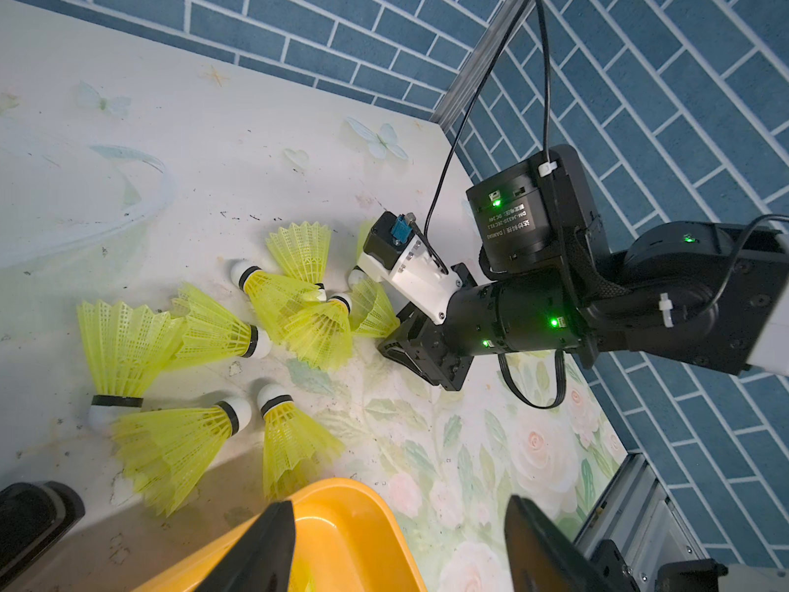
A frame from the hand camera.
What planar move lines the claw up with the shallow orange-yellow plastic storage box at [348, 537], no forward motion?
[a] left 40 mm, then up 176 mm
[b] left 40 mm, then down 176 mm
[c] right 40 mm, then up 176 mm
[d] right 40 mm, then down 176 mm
[b] left 40 mm, then down 176 mm
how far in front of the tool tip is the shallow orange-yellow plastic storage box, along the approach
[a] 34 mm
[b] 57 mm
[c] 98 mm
[c] 98 mm
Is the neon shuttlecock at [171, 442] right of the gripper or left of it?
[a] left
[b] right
[a] left
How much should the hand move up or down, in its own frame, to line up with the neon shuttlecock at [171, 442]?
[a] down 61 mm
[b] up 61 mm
[a] down 61 mm
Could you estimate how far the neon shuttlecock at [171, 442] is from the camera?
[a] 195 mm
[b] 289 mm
[a] 195 mm
